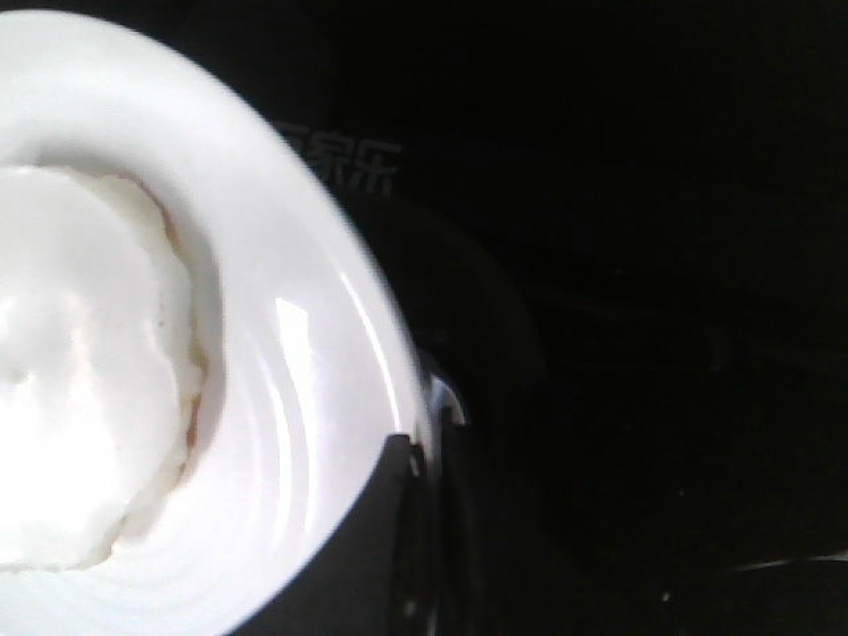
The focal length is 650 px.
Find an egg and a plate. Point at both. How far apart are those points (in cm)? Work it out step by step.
Egg: at (80, 399), depth ~ 13.8 cm
Plate: at (293, 399), depth ~ 12.9 cm
Offset across the image ~ 4.6 cm
Depth offset = 13.8 - 12.9 = 0.9 cm
Straight-line distance = sqrt(offset across the image**2 + depth offset**2) = sqrt(4.6**2 + 0.9**2) = 4.7 cm
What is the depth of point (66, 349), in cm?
13.7
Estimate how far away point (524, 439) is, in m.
0.17
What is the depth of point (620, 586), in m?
0.16
